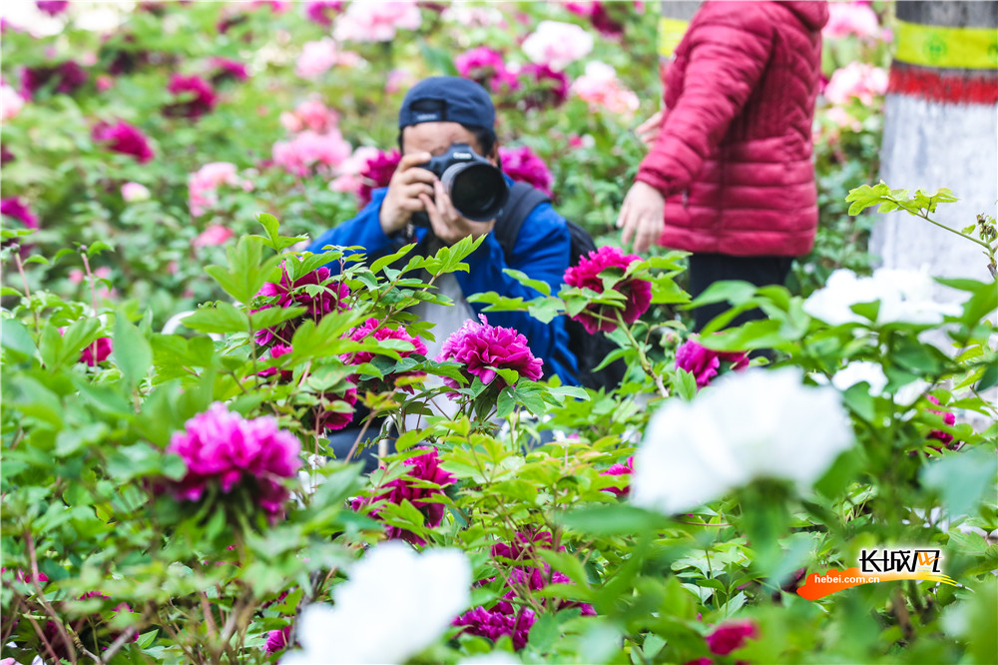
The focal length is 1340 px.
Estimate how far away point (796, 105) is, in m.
2.641
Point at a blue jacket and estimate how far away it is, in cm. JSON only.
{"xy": [488, 273], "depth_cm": 250.1}
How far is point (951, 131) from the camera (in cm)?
288.4
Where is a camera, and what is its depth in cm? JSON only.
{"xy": [467, 184], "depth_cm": 239.6}
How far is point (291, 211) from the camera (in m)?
3.353
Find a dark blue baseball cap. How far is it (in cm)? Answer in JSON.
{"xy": [447, 103], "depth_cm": 258.0}
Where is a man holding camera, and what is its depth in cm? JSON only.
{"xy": [464, 209], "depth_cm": 239.6}
